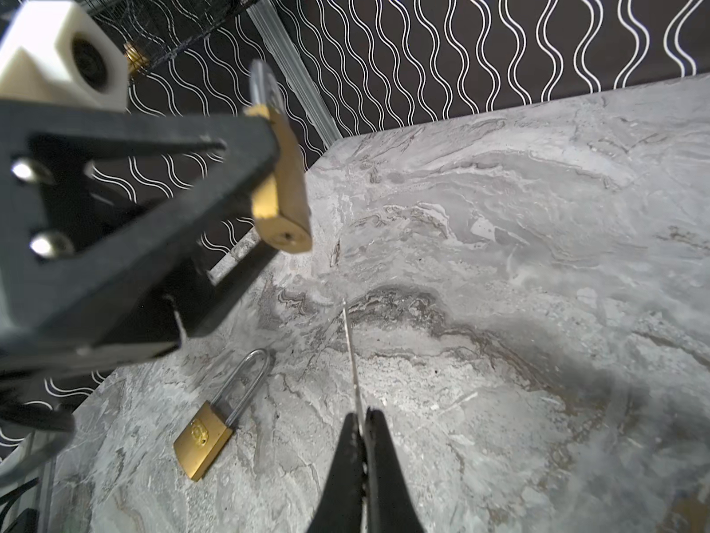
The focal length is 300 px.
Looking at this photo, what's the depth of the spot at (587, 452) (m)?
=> 0.157 meters
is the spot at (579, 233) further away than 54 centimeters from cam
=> no
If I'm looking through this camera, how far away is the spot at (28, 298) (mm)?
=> 72 millimeters
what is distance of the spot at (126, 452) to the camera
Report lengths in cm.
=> 35.4 centimeters
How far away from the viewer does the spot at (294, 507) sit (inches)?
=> 8.6 inches
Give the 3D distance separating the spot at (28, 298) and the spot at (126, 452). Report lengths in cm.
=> 38.9 centimeters
